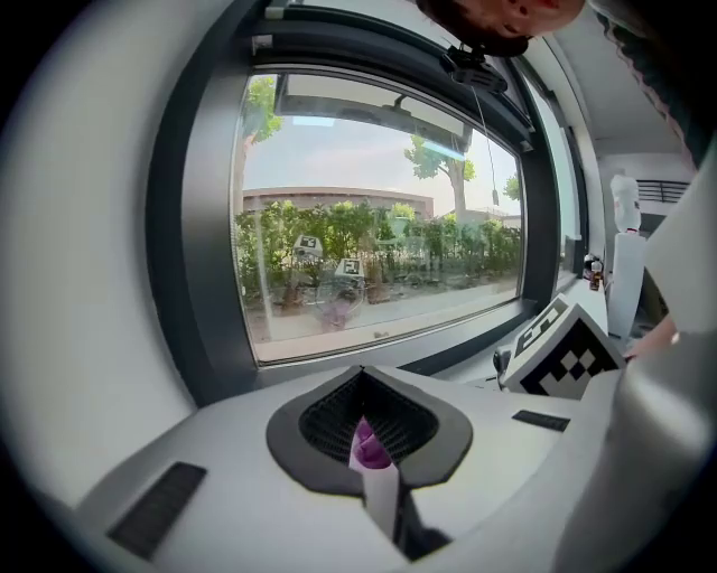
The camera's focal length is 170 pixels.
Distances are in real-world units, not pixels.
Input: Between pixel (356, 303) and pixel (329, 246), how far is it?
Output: 11.8 cm
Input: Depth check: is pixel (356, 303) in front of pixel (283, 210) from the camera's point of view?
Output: No
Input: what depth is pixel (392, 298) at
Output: 34.6 cm
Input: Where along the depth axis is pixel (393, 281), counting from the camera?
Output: 34.1 cm
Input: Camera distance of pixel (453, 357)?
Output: 30.2 cm
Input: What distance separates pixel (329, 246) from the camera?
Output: 28.6 cm
